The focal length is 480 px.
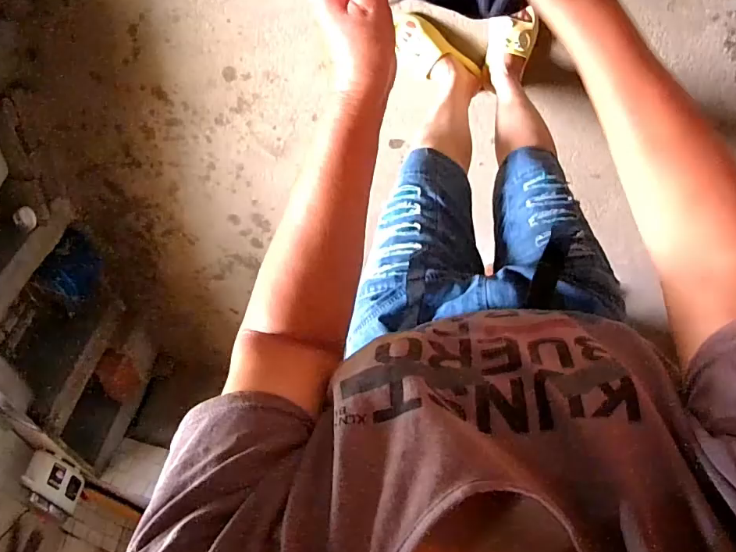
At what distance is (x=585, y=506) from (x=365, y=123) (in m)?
0.27

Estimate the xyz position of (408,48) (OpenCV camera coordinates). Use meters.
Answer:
(0.084, -0.513, 1.003)

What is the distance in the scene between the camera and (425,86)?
3.509 ft

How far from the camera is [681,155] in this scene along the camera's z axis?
23.7cm

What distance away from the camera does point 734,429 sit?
0.581 ft

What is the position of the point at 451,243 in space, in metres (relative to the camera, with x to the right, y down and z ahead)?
(0.115, -0.044, 0.662)

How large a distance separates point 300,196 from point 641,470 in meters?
0.28

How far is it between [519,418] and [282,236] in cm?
20.8

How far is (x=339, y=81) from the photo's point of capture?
0.32 m

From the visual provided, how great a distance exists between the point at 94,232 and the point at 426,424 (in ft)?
6.09

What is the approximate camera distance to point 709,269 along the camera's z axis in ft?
0.77

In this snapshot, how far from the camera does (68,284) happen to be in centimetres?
171.4

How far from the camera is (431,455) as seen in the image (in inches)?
8.51

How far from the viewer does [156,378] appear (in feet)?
7.28

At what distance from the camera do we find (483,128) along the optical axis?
1.22 meters

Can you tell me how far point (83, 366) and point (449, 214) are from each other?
6.203ft

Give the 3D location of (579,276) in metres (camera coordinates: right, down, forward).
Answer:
(0.259, 0.004, 0.554)
